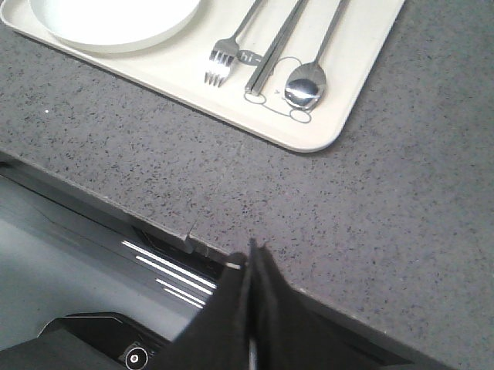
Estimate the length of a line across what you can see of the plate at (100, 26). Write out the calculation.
True size ~ 14.2 cm
Opposite edges: (45, 26), (184, 26)
Apparent size = 184 - 45 = 139 px
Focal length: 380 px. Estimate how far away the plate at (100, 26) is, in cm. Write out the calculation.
Distance from the camera = focal length * true size / apparent size = 380 * 14.2 / 139 = 38.8 cm
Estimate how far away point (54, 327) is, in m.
0.981
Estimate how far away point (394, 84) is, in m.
0.370
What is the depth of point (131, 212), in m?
0.306
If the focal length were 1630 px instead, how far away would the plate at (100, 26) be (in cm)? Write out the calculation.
Distance from the camera = focal length * true size / apparent size = 1630 * 14.2 / 139 = 166.5 cm
